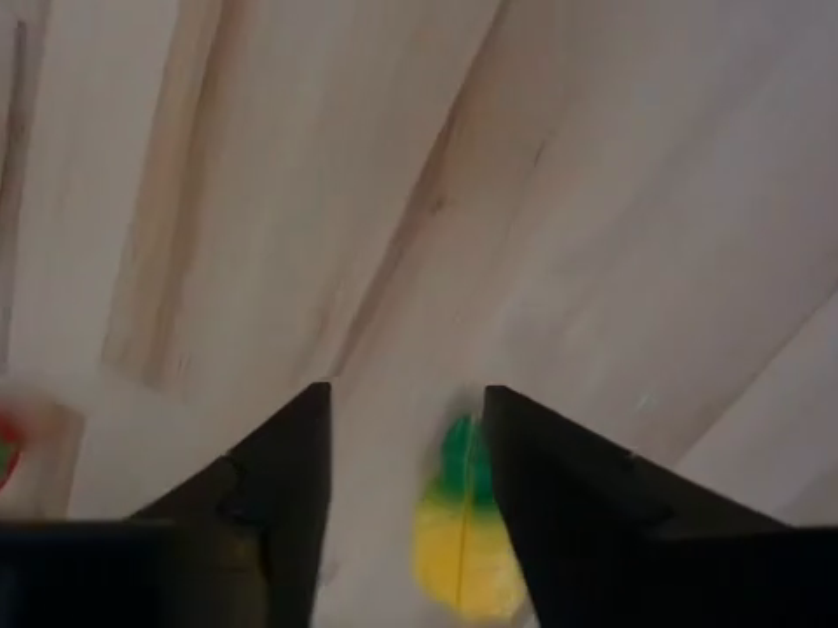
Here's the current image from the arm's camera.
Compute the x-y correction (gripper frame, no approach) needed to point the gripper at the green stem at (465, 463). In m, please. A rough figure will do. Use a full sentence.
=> To center the green stem at (465, 463) on the tool axis, the gripper moves 0.03 m right and 0.07 m down.
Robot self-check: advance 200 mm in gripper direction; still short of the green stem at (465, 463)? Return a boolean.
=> false
